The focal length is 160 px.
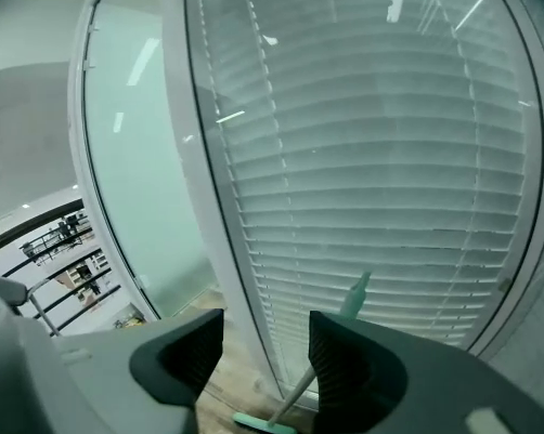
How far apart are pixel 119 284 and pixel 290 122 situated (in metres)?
1.522

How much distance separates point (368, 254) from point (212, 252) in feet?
0.724

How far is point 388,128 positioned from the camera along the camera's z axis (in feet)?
0.416

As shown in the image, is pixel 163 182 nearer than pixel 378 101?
No

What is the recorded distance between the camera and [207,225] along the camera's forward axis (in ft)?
0.762

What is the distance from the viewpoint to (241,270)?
23.9 cm

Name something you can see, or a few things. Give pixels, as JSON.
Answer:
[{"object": "broom", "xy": [270, 425]}]

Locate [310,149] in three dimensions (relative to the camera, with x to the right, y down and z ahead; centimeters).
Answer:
(4.0, -7.0, 16.4)

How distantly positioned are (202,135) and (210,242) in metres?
0.153

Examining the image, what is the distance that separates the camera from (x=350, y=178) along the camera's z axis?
0.156 meters

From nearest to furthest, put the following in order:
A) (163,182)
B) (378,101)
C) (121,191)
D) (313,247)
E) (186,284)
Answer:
(378,101) → (313,247) → (121,191) → (163,182) → (186,284)

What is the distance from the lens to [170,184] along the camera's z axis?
3.313ft

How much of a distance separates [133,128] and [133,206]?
488 millimetres

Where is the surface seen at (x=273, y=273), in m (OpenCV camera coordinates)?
(0.003, 0.083, 0.231)

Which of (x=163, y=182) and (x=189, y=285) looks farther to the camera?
(x=189, y=285)

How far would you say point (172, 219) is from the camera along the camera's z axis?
3.351 ft

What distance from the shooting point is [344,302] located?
0.641 feet

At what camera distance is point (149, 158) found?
0.871 metres
